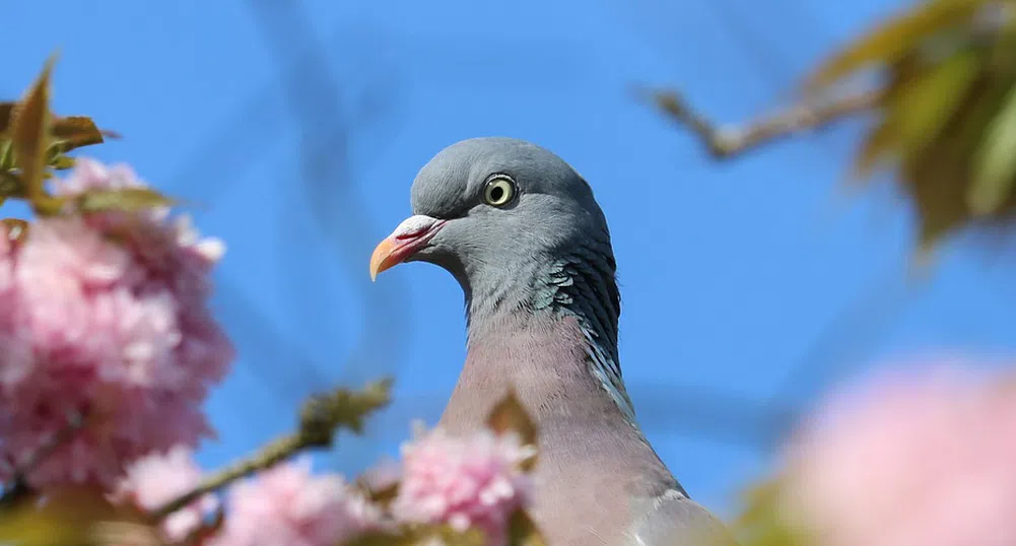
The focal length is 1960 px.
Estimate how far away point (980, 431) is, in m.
0.417
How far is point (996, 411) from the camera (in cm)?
41.9
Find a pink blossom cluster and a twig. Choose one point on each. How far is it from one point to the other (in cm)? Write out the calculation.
Pink blossom cluster: at (165, 488), depth ≈ 48.3 cm
Twig: at (303, 438), depth ≈ 48.0 cm
Gap in the image plane ≈ 3.7 cm
Depth gap = 48.3 − 48.0 = 0.3 cm
Total distance = √(gap in the image plane² + depth gap²) = √(3.7² + 0.3²) = 3.7 cm
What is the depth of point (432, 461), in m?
0.497
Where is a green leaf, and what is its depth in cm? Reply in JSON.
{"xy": [32, 133], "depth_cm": 50.5}
